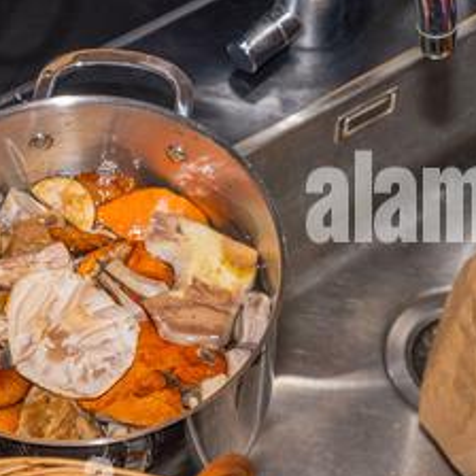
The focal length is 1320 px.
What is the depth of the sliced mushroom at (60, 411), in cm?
90.0
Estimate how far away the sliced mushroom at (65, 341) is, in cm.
93.0
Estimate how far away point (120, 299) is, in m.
0.97
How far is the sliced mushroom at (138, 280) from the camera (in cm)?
98.5
